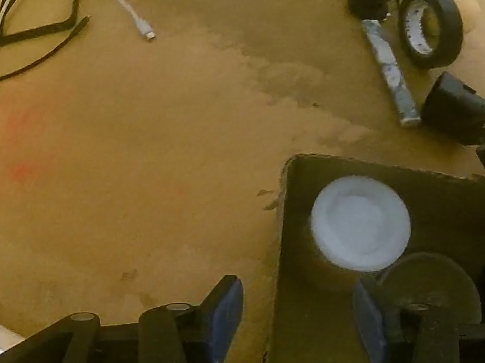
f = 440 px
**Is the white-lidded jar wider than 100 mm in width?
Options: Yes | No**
No

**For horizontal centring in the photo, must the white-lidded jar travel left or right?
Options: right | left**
left

